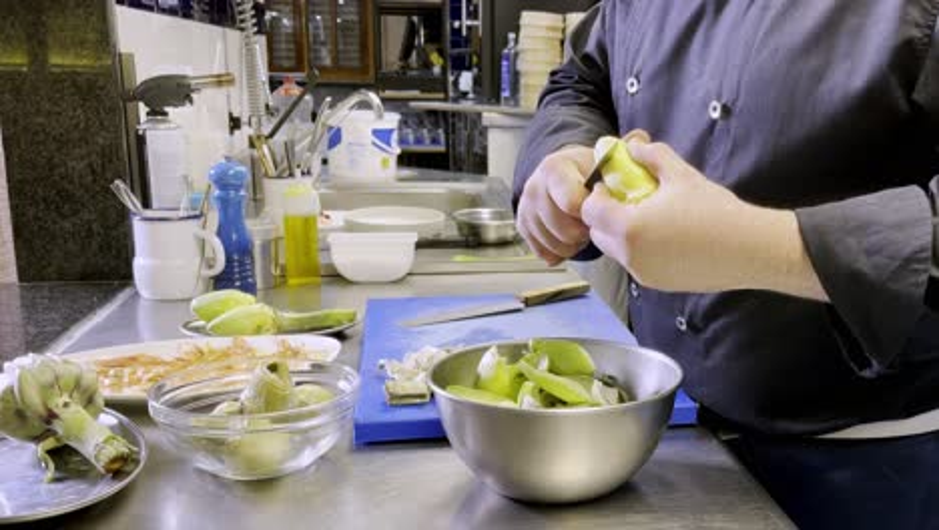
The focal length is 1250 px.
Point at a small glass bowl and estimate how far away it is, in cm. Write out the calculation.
Position in the image: (251, 430)
Edges: (155, 420), (350, 418)
Apparent size = sqrt((350 - 155)^2 + (420 - 418)^2) = 195 px
True size: about 16.5 cm
Depth = focal length * true size / apparent size = 1250 * 16.5 / 195 = 105.8 cm
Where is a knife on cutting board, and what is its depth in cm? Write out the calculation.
Position in the image: (504, 306)
Edges: (400, 324), (588, 286)
Apparent size = sqrt((588 - 400)^2 + (324 - 286)^2) = 192 px
True size: about 23.6 cm
Depth = focal length * true size / apparent size = 1250 * 23.6 / 192 = 153.6 cm
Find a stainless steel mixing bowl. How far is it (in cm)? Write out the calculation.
Position in the image: (558, 432)
Edges: (448, 436), (671, 414)
Apparent size = sqrt((671 - 448)^2 + (436 - 414)^2) = 224 px
True size: about 17.7 cm
Depth = focal length * true size / apparent size = 1250 * 17.7 / 224 = 98.8 cm
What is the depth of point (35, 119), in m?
1.64
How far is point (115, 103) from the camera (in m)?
1.67
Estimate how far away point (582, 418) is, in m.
0.97
